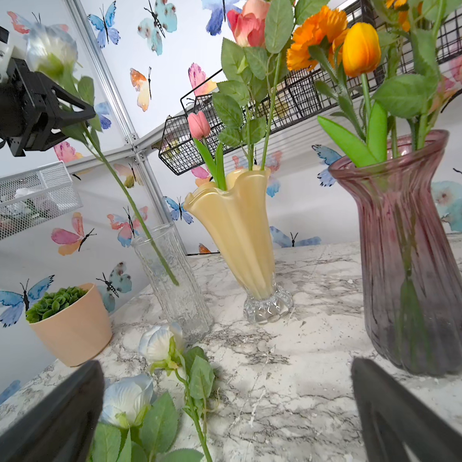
**Question:** Calculate the tool-frame translation, excluding approach, that aligns the gripper with the pink tulip at pixel <248, 21>. Measure in centimeters. Roughly is fine. Use a full sentence.
**Answer:** The end effector points straight at the pink tulip at pixel <248, 21> after shifting 3 centimetres to the right and 16 centimetres up.

**Question:** Fingertips to the purple vase at pixel <423, 331>, what's the distance? Measure in centimeters. Roughly is fine. Use a full sentence.
**Answer:** The distance from the fingertips to the purple vase at pixel <423, 331> is 25 centimetres.

**Question:** Move the end effector until it points at the pale blue-white bloom at pixel <128, 395> — how far in each direction, sideways and vertical? Measure in centimeters. Roughly is fine. Use a full sentence.
**Answer:** The horizontal and vertical correction to target the pale blue-white bloom at pixel <128, 395> is 12 centimetres to the left and 24 centimetres down.

**Question:** Estimate the left/right move needed to align the gripper with the yellow vase at pixel <231, 212>. Measure in centimeters. Roughly is fine. Use a full sentence.
**Answer:** The horizontal offset in the image from the tool tip to the yellow vase at pixel <231, 212> is 1 centimetre to the right.

